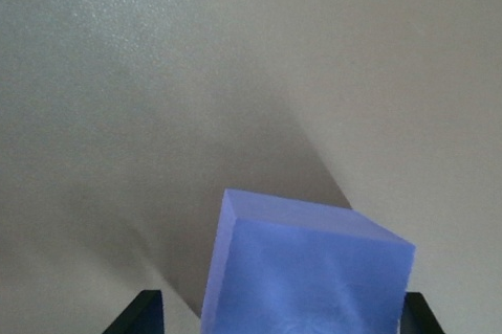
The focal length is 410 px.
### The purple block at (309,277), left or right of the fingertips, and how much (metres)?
right 0.011 m

